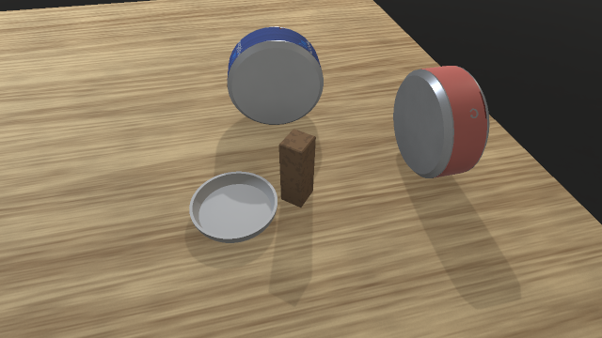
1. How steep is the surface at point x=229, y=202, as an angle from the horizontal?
0°
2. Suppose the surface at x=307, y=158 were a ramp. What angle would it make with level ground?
90°
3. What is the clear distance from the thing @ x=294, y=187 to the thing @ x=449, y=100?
8.4 cm
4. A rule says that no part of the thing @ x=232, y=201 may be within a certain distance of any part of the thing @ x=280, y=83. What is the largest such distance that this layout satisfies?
6.9 cm
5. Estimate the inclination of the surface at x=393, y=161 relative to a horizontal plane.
0°
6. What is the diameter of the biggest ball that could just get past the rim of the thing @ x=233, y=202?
6.0 cm
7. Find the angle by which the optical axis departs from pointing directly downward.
45°
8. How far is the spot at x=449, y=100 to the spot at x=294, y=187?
12.1 cm
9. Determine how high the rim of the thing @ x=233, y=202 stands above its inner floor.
0.9 cm
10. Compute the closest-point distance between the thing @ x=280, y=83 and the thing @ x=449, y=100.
6.4 cm
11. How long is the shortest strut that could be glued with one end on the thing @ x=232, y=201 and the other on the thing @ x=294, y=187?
0.4 cm
